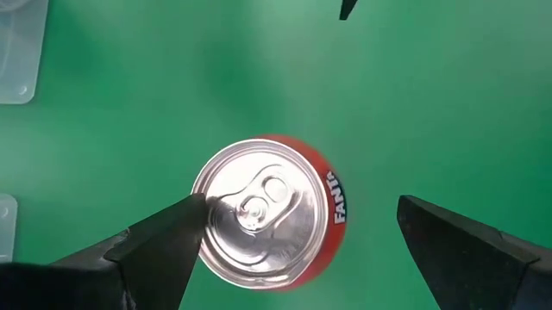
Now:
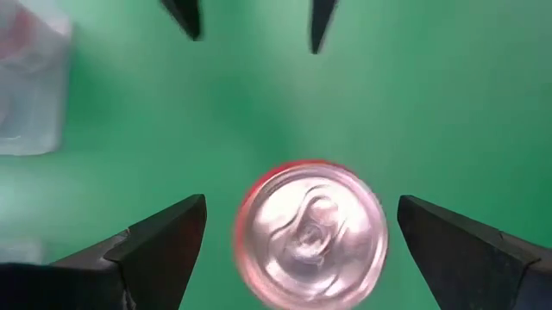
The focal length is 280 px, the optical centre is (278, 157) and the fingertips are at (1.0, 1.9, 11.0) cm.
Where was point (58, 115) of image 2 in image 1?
[34, 66]
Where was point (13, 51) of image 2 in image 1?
out of view
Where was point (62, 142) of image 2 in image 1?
[36, 94]
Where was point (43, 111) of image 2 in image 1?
[18, 59]
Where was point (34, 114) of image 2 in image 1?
[8, 62]
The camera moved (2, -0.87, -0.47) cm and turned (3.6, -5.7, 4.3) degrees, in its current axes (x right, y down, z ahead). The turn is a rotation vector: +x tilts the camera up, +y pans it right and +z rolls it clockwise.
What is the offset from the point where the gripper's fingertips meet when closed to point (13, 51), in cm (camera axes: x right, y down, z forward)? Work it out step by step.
Match in image 1: out of view, so can't triangulate
Estimated depth ≈ 21.0 cm
Right of the camera ≈ -20.1 cm
Down from the camera ≈ -8.1 cm
From the fingertips = (right, down, depth) - fingertips = (-20.1, -8.1, 21.0) - (1.0, 1.9, 11.0) = (-21.1, -10.0, 10.0) cm
Between the fingers? no
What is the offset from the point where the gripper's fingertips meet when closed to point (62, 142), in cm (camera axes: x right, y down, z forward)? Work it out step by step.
Match in image 1: (36, 94)
Lens distortion: small
Without the rotation = (36, 94) rotated by (-3.6, 5.7, -4.3) degrees = (80, 132)
Disparity in x = 80 - 62 = 18 px
Pixels from centre = 80 - 278 = -198 px
Depth = (focal length × move right - pixels from centre × move ahead) / disparity = (280 × 2 - (-198) × (-0.47)) / 18 = (560 - 93.06) / 18 = 466.94 / 18 = 25.9 cm
Right of the camera ≈ -20.2 cm
Down from the camera ≈ -1.4 cm
From the fingertips = (right, down, depth) - fingertips = (-20.2, -1.4, 25.9) - (1.0, 1.9, 11.0) = (-21.2, -3.3, 14.9) cm
Between the fingers? no
